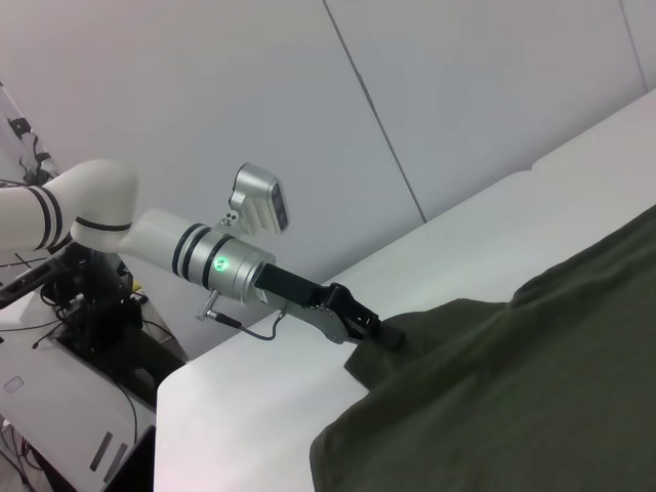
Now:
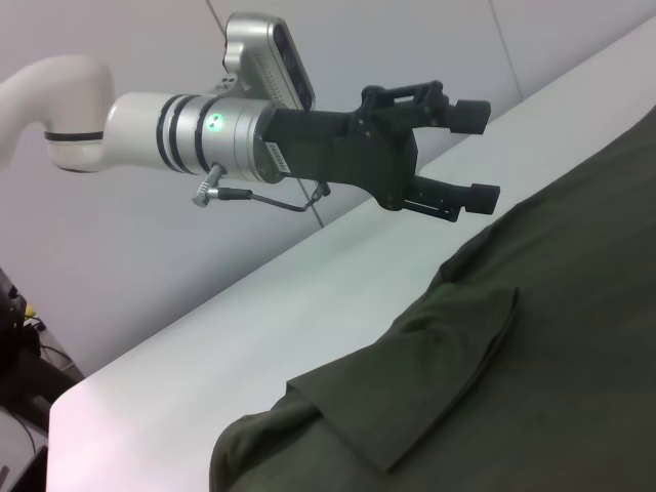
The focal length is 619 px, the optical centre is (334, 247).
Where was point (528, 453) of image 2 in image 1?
out of view
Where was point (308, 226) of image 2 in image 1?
[409, 220]
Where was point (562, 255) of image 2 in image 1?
out of view
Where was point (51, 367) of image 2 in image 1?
[152, 340]
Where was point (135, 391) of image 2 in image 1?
[238, 378]
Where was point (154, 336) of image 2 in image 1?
[255, 324]
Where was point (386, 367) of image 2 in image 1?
[499, 380]
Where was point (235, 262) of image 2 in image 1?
[334, 255]
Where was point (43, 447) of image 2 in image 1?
[151, 427]
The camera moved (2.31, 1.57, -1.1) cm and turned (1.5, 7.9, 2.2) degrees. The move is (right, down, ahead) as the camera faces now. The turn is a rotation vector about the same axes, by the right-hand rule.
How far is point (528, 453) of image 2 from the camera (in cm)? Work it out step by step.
Same point in image 1: out of view, so can't triangulate
Depth ≈ 39.6 cm
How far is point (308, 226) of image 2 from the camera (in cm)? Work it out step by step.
Same point in image 1: (409, 220)
Lens distortion: small
Corrected for the turn = (409, 220) rotated by (-1.5, -7.9, -2.2) degrees = (323, 235)
Parallax in x = 323 - 308 = 15 px
Pixels from centre = 323 - 334 = -11 px
Depth = (focal length × move right - pixels from centre × move ahead) / parallax = (619 × 2.31 - (-11) × (-1.1)) / 15 = (1429.89 - 12.1) / 15 = 1417.79 / 15 = 94.5 cm
